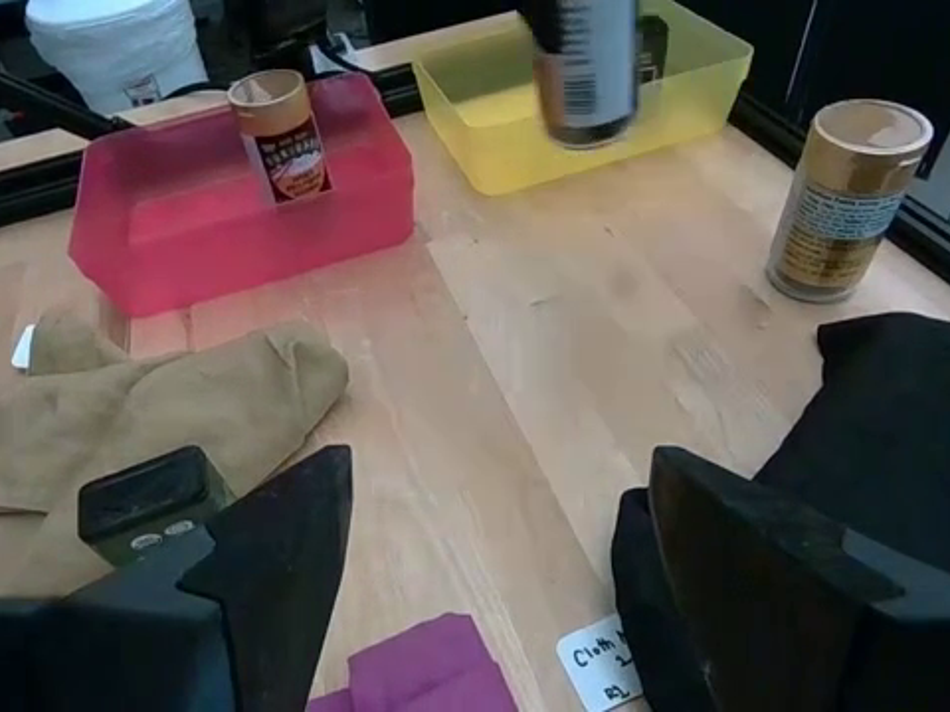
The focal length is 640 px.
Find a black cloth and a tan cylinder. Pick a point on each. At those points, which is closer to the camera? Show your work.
Black cloth: pixel (923, 453), depth ~ 29.5 cm
Tan cylinder: pixel (869, 137), depth ~ 35.2 cm
Comparison: 29.5 < 35.2
Answer: black cloth
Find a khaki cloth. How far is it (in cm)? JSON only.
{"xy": [101, 412], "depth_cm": 39.0}
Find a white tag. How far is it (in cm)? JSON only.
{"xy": [592, 651], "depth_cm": 29.3}
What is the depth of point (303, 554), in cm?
7.8
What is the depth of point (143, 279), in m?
0.463
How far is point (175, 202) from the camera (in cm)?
59.2
